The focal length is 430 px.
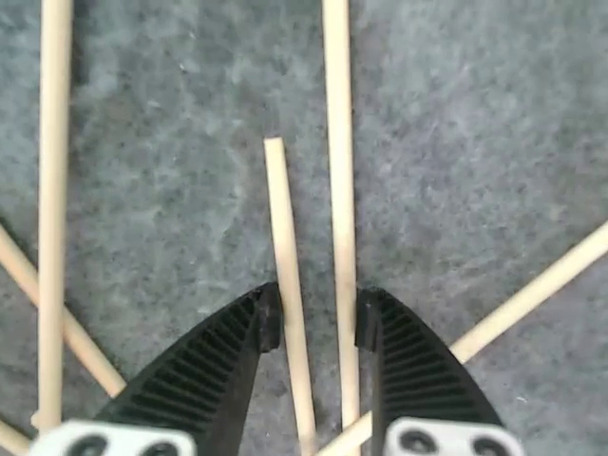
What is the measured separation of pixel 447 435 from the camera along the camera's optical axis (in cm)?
7.4

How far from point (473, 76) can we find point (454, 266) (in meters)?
0.049

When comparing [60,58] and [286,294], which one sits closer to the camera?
[60,58]

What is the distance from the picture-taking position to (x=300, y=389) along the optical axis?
128mm

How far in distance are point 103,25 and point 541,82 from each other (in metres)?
0.102

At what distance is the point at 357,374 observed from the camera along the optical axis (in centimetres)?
12.8

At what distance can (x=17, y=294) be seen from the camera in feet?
0.392

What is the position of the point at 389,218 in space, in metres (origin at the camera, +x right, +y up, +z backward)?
(0.020, 0.003, -0.112)

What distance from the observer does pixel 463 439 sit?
7.3 centimetres

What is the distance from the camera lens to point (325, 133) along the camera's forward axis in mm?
105

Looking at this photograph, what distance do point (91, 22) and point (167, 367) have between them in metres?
0.078

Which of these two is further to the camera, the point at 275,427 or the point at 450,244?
the point at 275,427

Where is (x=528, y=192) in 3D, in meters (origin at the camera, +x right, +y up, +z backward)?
(0.055, 0.009, -0.110)

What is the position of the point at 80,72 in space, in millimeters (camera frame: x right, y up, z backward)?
(-54, 36, -100)

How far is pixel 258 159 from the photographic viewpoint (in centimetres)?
10.7

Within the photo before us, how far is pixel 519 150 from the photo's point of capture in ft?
0.350

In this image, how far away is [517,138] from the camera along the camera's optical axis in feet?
0.347

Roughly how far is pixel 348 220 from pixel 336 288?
0.020 meters

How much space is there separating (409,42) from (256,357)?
0.084 metres

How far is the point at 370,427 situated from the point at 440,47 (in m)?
0.109

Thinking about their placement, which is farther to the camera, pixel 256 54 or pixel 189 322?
pixel 189 322
